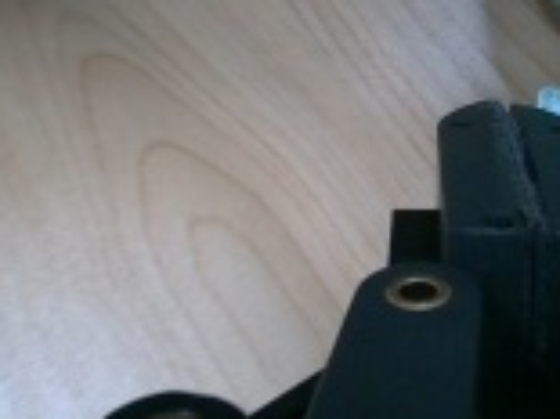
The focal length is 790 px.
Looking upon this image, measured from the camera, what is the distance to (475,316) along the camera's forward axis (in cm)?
6.9

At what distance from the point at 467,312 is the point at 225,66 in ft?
0.41

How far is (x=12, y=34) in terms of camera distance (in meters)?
0.20

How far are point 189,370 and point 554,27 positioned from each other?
0.11m

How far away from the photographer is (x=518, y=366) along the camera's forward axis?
0.267 ft

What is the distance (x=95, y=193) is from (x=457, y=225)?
112mm

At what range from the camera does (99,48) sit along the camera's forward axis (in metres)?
0.19

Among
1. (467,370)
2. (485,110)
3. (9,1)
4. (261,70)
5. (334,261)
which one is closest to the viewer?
(467,370)

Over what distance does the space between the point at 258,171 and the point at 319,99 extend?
22mm

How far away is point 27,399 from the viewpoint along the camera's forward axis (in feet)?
0.53

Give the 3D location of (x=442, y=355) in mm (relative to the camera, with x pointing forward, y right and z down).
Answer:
(65, 13, 12)

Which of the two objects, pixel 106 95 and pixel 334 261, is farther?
pixel 106 95

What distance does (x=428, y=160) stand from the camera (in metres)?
0.17

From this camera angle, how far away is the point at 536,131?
105 millimetres

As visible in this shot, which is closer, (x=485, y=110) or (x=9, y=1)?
(x=485, y=110)

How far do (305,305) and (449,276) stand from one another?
3.33 inches

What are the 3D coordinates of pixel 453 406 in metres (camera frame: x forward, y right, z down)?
(0.059, 0.013, 0.015)

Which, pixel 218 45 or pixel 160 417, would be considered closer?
pixel 160 417

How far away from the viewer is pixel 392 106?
0.17 metres

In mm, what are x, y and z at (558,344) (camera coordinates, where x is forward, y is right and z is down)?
(78, 29, 14)

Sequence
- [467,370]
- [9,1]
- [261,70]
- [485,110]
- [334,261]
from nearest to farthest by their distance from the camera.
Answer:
[467,370], [485,110], [334,261], [261,70], [9,1]

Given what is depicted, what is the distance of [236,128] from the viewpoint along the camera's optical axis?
0.18 meters
